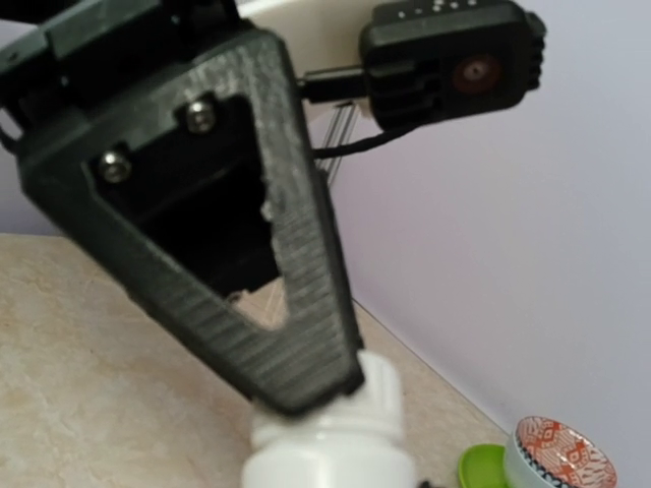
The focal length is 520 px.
**Which one's further back, the surface at (314,397) or the surface at (418,276)?**
the surface at (418,276)

**Which is at less depth: the surface at (637,229) or the surface at (428,214)?**
the surface at (637,229)

**I'd like the distance from the camera to the surface at (331,229). I need it in inches. A rough figure will do.**
4 in

**Range to the surface at (517,381) in inches? A rough figure will do.**
26 in

**the surface at (102,246) further than 8 in from cam**
no

